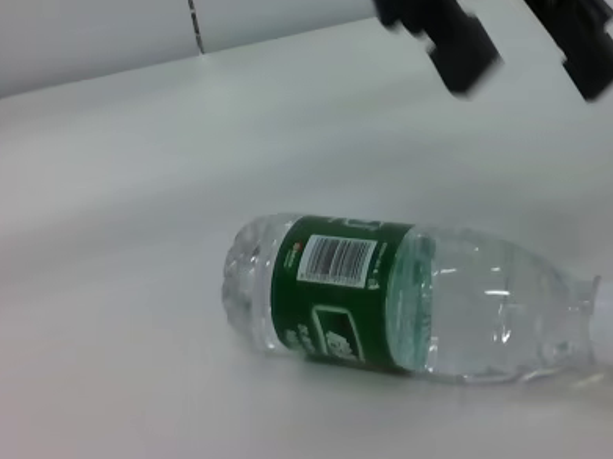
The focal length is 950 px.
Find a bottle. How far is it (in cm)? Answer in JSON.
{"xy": [452, 304], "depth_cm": 38.6}
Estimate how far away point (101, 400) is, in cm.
42.5
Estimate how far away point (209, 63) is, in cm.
88.3
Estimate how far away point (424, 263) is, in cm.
39.3
